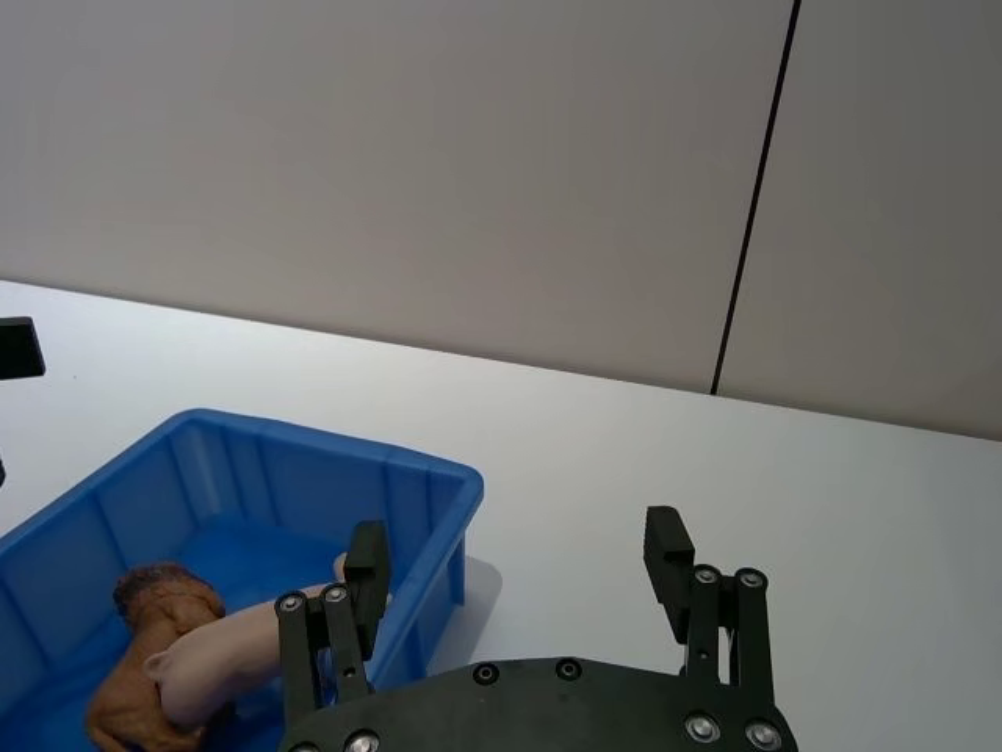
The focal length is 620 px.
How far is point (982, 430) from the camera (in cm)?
44.8
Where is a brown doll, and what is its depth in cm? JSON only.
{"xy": [147, 603], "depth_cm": 26.8}
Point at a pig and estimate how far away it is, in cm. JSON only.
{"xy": [234, 643], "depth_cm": 23.6}
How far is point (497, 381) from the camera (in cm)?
50.2
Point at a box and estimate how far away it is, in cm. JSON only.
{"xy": [313, 453], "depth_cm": 31.6}
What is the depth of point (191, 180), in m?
0.544
